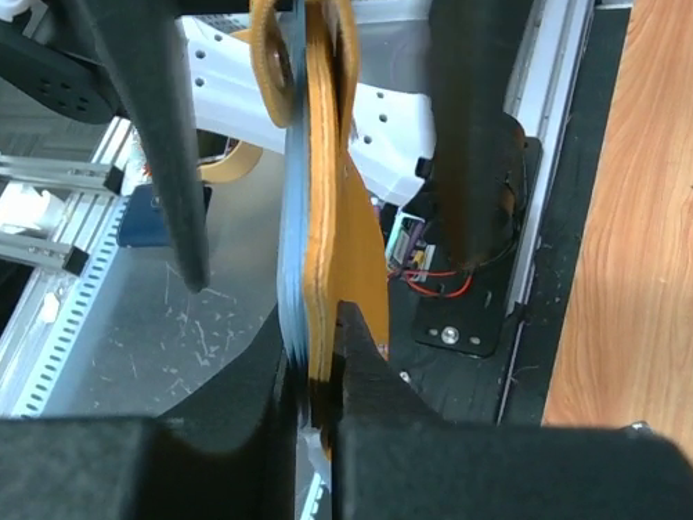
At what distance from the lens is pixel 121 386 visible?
0.60 meters

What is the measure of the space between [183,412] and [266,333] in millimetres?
38

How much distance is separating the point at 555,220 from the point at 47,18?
0.40 metres

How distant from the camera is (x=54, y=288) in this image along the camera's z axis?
0.71 metres

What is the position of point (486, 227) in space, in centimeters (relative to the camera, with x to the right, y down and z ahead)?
(3.2, -0.8, 13.8)

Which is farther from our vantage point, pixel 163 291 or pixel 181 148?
pixel 163 291

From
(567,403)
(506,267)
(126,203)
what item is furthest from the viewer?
(126,203)

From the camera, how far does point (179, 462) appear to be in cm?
4.0

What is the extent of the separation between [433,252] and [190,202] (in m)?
0.41

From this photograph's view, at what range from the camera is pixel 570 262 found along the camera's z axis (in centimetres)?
47.9

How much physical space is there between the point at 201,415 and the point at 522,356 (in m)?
0.42

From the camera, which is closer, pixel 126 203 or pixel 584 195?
pixel 584 195

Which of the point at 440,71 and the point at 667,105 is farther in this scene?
the point at 667,105

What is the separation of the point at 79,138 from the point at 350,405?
2455mm

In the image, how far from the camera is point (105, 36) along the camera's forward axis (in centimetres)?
10.7

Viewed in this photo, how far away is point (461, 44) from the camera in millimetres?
127

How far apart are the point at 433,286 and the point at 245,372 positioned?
41.5cm

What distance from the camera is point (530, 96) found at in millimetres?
547

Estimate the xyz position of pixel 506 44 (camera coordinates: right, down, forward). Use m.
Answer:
(0.033, -0.044, 0.119)

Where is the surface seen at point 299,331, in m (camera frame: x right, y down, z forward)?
(-0.008, 0.012, 0.104)

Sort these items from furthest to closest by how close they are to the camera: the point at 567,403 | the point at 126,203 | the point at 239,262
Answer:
the point at 126,203 > the point at 239,262 > the point at 567,403

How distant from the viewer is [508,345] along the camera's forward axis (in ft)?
1.53

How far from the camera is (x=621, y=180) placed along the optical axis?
0.48 m
